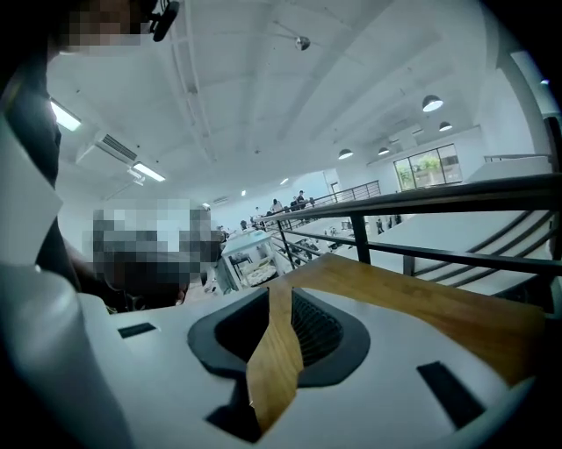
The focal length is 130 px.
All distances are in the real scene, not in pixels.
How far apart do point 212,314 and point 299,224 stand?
18.370 feet

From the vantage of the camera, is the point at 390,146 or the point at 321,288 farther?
the point at 390,146

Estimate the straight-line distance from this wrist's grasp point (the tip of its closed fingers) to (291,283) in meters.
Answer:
0.593

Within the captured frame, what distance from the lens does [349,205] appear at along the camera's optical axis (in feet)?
2.102

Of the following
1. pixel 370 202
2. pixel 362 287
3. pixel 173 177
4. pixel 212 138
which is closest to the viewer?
pixel 362 287

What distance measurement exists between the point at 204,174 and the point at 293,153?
11.232ft

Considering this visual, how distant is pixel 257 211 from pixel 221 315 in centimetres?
538.9

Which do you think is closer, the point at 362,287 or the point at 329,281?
the point at 362,287

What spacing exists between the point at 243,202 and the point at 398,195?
516.9 cm

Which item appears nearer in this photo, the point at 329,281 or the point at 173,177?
the point at 329,281

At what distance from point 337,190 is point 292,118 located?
3430 mm

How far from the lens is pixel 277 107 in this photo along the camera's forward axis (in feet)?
9.360

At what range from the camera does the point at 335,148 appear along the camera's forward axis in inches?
198.16

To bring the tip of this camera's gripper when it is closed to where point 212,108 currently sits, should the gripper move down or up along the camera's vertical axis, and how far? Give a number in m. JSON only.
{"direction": "up", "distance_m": 2.566}

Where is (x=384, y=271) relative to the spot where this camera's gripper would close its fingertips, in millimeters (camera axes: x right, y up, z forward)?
(451, -151, 351)

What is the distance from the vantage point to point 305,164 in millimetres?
5001

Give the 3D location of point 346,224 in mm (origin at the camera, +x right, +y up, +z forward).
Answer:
(3001, -22, 5562)

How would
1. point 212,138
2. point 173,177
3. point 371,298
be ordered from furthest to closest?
point 173,177 > point 212,138 > point 371,298

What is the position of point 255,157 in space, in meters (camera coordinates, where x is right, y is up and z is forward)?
(-0.856, 2.409, 4.469)

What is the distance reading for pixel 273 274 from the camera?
1.459m

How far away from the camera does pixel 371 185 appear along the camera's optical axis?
535.4 centimetres

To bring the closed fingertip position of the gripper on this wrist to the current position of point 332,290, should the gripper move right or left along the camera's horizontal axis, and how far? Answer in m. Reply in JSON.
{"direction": "right", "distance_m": 0.221}

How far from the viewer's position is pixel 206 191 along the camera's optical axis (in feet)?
14.415

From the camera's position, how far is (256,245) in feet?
6.966

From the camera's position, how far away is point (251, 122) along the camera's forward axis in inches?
120.90

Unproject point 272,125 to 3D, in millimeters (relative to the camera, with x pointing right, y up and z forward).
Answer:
(-214, 3052, 3567)

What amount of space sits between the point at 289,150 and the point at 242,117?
7.468 ft
